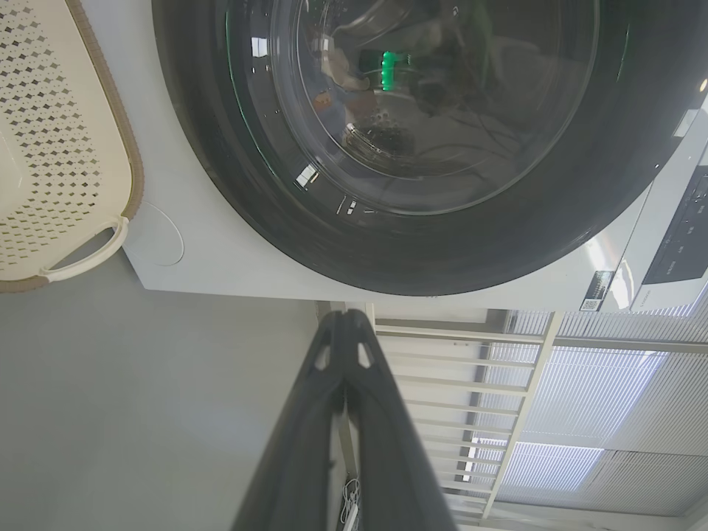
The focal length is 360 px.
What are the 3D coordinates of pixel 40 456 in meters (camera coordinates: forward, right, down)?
(0.417, -0.373, 0.229)

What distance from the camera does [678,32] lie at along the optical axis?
24.4 cm

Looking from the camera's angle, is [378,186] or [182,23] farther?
[378,186]

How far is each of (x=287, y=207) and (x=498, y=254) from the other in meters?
0.224

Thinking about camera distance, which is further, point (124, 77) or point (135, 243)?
point (135, 243)

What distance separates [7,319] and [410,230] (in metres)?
0.455

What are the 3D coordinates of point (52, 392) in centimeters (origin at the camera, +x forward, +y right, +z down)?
(43.8, -37.4, 15.8)

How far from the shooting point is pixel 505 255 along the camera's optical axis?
0.364m

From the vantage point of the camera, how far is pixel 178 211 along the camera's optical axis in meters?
0.470

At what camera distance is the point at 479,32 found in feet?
1.014

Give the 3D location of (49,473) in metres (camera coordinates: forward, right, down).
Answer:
(0.427, -0.371, 0.254)

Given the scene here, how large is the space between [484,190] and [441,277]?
0.324 feet

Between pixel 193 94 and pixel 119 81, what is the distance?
122mm

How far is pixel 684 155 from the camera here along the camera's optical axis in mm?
324

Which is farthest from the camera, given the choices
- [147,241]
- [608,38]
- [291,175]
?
[147,241]

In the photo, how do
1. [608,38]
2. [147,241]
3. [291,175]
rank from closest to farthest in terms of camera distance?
1. [608,38]
2. [291,175]
3. [147,241]

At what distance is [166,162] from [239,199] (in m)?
0.124

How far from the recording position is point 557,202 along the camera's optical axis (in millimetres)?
341

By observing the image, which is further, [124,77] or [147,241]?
[147,241]

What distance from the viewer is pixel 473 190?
0.366 metres

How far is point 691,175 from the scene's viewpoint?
336mm

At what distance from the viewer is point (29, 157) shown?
0.362 meters

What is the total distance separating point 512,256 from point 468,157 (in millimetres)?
109
